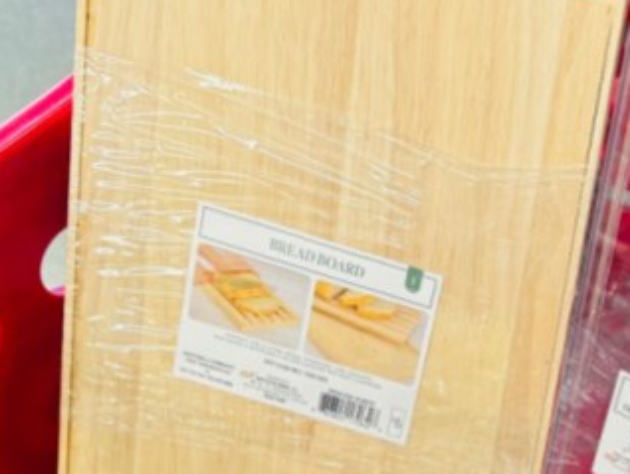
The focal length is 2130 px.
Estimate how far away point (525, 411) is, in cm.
108.2
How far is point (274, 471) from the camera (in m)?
1.12
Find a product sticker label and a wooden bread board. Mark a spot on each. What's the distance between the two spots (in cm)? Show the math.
Product sticker label: at (306, 324), depth ≈ 107.6 cm
Wooden bread board: at (317, 161), depth ≈ 104.4 cm
Gap in the image plane ≈ 7.8 cm
Depth gap = 107.6 − 104.4 = 3.2 cm
Distance = √(gap in the image plane² + depth gap²) = √(7.8² + 3.2²) = 8.4 cm
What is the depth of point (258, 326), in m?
1.08
